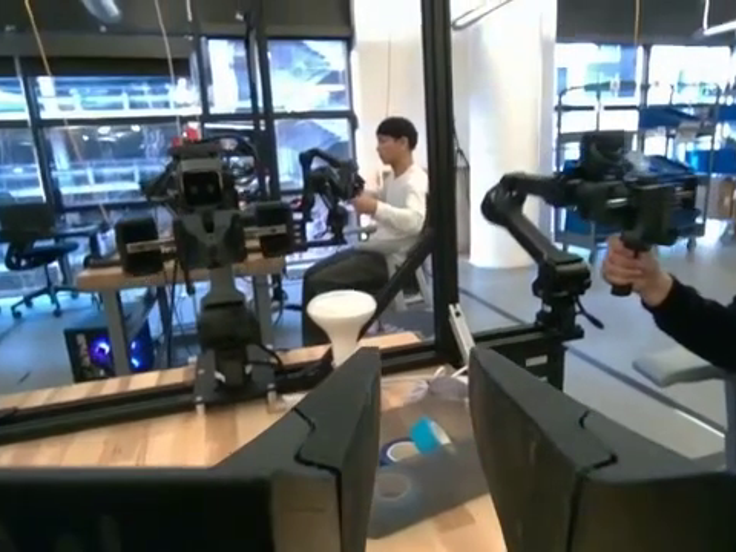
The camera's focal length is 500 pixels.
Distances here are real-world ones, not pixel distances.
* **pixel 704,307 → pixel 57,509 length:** 91cm
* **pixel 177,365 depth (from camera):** 274cm
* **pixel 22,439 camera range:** 70cm
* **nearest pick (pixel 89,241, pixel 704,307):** pixel 704,307
